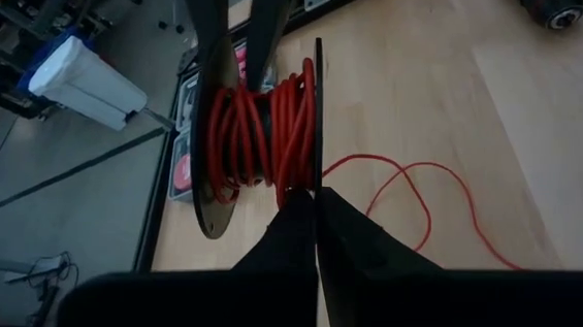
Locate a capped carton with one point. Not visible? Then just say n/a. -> n/a
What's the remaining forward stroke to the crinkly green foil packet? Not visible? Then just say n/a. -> n/a
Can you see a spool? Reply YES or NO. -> YES
